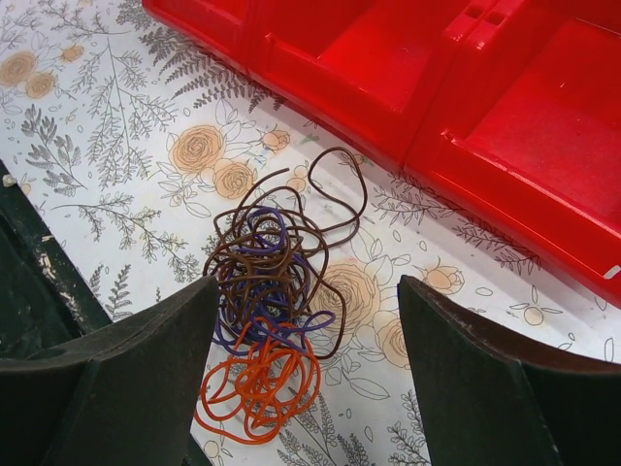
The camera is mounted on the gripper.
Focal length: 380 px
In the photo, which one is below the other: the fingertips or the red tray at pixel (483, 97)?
The fingertips appear below the red tray at pixel (483, 97) in the photo.

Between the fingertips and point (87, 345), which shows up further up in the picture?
The fingertips are further up in the picture.

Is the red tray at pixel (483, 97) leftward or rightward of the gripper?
Right, that's it.

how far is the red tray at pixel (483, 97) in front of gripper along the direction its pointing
I'd say 11.5 centimeters.

